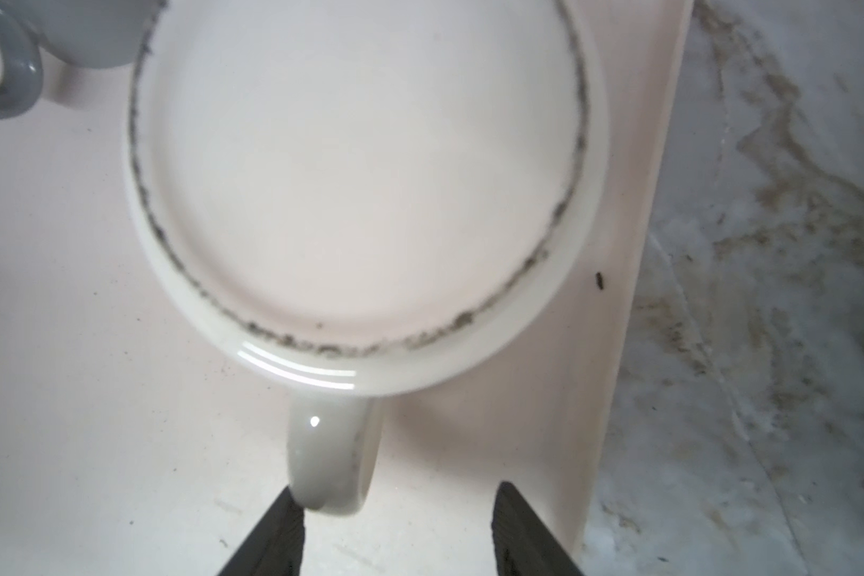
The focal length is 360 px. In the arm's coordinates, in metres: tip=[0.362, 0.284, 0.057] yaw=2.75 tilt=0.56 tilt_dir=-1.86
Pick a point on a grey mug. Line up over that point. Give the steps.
Grey mug: pixel (82, 18)
Where the gripper would land: (407, 456)
Gap right in the image ≈ -0.111 m
Gap up in the image ≈ 0.140 m
Image right, in the arm's axes = (cos(yaw), sin(yaw)) = (cos(2.75), sin(2.75)) = (-0.924, 0.382)
Image up, in the arm's axes = (-sin(yaw), cos(yaw)) = (-0.382, -0.924)
Move = gap right × image right + gap up × image up = -0.111 × (-0.924, 0.382) + 0.140 × (-0.382, -0.924) = (0.049, -0.172) m
Goal = tip + move = (0.362, 0.284) + (0.049, -0.172) = (0.411, 0.112) m
Distance to move = √(0.049² + (-0.172)²) = 0.179 m
Lined up to begin with (within 0.02 m)? 0.179 ≥ 0.02, so no
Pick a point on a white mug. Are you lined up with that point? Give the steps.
White mug: pixel (366, 151)
Where the gripper would land: (407, 456)
Gap right in the image ≈ -0.004 m
Gap up in the image ≈ 0.068 m
Image right, in the arm's axes = (cos(yaw), sin(yaw)) = (cos(2.75), sin(2.75)) = (-0.924, 0.382)
Image up, in the arm's axes = (-sin(yaw), cos(yaw)) = (-0.382, -0.924)
Move = gap right × image right + gap up × image up = -0.004 × (-0.924, 0.382) + 0.068 × (-0.382, -0.924) = (-0.022, -0.064) m
Goal = tip + move = (0.362, 0.284) + (-0.022, -0.064) = (0.340, 0.220) m
Distance to move = √((-0.022)² + (-0.064)²) = 0.068 m
Lined up (within 0.02 m)? 0.068 ≥ 0.02, so no
